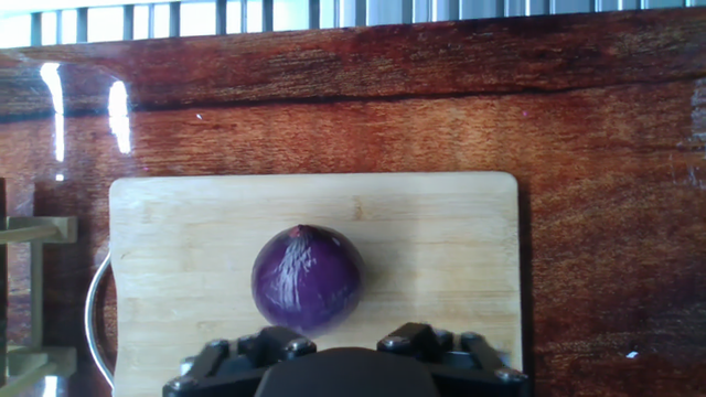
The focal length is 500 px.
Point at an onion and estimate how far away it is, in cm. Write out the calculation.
Pixel: (307, 269)
Opposite edges: (255, 261), (360, 296)
Span in pixels = sqrt((360 - 255)**2 + (296 - 261)**2) = 111 px
Real span ~ 8.1 cm
Depth = focal length * real span / span in pixels = 500 * 8.1 / 111 = 36.5 cm
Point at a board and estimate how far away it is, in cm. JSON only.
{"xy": [427, 224], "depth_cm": 41.0}
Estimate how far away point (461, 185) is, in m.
0.41
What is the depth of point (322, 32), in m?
0.43
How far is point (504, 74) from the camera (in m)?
0.43
